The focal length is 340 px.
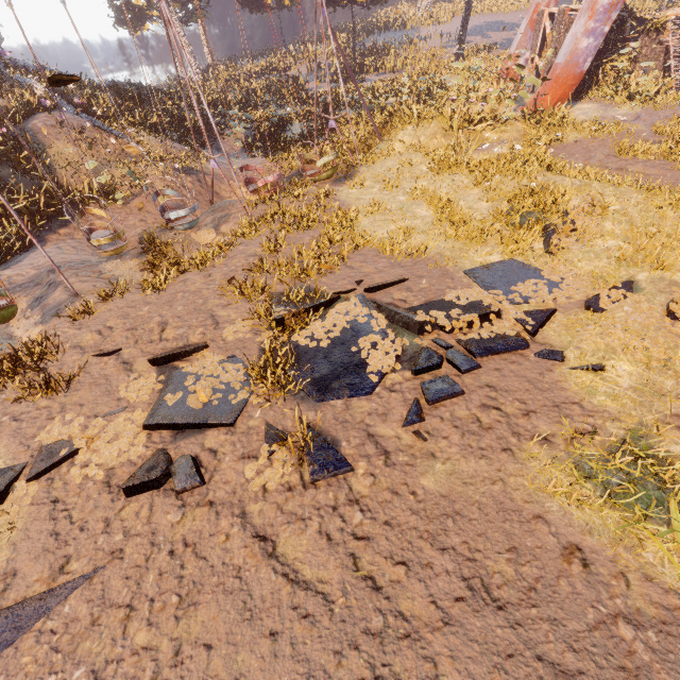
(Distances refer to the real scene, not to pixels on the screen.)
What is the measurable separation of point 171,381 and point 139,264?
727 cm

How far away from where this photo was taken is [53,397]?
673cm

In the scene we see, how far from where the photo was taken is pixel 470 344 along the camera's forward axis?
6.46 m

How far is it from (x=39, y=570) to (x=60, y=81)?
5901mm

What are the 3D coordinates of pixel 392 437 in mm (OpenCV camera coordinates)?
(820, 1516, 5301)

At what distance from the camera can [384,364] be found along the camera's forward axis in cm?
628

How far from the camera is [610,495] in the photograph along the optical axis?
427 centimetres

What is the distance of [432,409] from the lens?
559 centimetres

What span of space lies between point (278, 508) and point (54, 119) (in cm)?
1993

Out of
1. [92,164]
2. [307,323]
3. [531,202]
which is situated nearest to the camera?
[307,323]

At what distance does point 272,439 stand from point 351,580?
2.22 m

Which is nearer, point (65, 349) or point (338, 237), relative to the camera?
point (65, 349)

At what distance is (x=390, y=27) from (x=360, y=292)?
56.2m

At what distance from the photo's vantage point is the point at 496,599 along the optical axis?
371 centimetres

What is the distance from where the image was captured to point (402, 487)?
4.72m

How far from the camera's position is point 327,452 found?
5.06 m

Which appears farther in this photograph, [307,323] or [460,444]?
[307,323]

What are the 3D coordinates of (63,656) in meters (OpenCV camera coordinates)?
(-3.07, 3.51, 3.77)

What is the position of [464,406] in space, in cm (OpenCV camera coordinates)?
(204, 109, 557)

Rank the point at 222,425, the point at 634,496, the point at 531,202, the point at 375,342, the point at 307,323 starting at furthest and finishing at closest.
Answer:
the point at 531,202 → the point at 307,323 → the point at 375,342 → the point at 222,425 → the point at 634,496

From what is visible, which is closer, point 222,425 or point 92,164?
point 222,425

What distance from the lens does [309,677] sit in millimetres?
3195

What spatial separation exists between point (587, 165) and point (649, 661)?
13.3 metres
